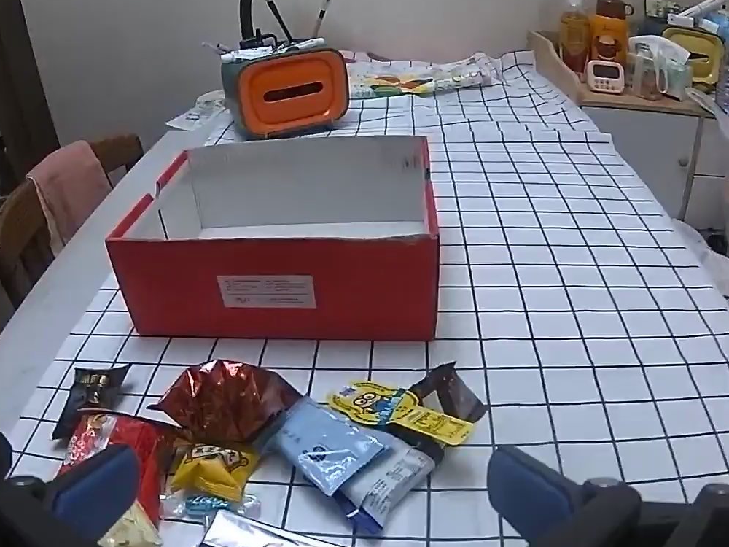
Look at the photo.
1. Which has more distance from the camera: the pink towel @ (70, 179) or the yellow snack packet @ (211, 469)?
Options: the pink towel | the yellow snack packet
the pink towel
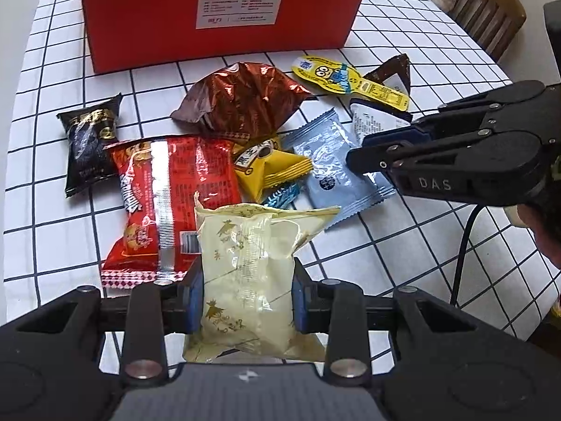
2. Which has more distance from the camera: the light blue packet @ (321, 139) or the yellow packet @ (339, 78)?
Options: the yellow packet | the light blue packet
the yellow packet
